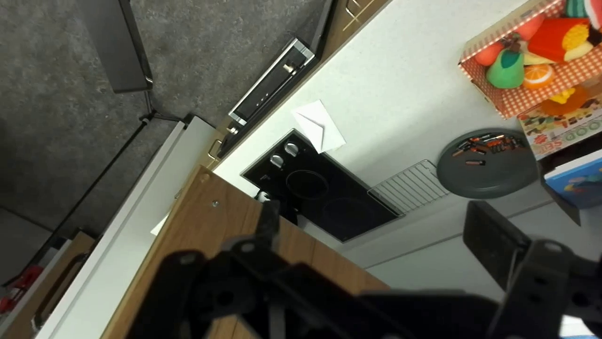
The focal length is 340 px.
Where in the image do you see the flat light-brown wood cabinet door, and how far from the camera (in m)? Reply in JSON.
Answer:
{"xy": [216, 230], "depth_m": 0.374}

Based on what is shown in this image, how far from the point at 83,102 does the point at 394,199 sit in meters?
2.190

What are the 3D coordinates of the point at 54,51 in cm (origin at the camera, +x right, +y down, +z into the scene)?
(-146.6, -70.5, 204.4)

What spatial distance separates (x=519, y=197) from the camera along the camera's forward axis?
96.0 cm

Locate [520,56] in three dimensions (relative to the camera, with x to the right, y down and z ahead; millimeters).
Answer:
(425, -222, 673)

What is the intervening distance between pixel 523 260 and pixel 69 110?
9.324ft

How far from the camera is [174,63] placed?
208.1cm

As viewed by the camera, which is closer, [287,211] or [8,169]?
[287,211]

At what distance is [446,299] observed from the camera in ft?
0.308

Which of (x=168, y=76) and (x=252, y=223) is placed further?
(x=168, y=76)

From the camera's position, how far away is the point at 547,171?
27.91 inches

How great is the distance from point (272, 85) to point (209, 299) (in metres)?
1.162

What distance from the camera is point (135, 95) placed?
2.227 meters

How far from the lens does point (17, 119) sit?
249.8cm

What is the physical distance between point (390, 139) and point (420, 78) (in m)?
0.198

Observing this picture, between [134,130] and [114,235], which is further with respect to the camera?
[134,130]

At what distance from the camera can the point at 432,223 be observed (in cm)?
113.3

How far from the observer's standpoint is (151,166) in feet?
6.684
